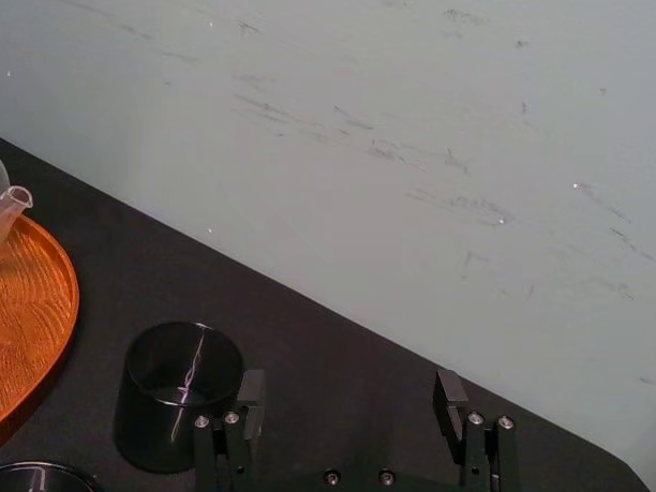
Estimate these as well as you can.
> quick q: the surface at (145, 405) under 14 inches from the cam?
yes
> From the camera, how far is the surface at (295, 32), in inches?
14.8 inches
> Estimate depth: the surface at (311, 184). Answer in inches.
16.5 inches
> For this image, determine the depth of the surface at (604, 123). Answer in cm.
32.3 centimeters
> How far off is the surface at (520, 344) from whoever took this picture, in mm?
404 millimeters
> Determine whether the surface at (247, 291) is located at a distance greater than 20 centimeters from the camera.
yes
